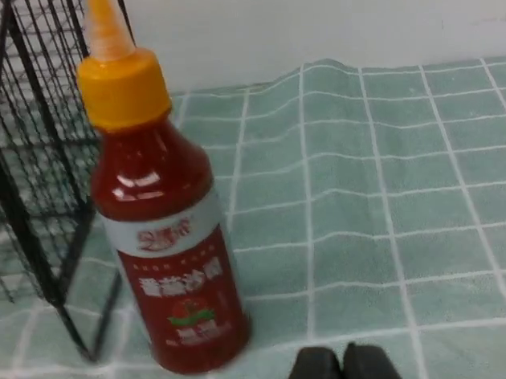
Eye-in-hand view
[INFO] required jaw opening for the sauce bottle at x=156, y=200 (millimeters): 48
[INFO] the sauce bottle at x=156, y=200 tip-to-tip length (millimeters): 170
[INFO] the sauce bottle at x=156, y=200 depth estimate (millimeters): 290
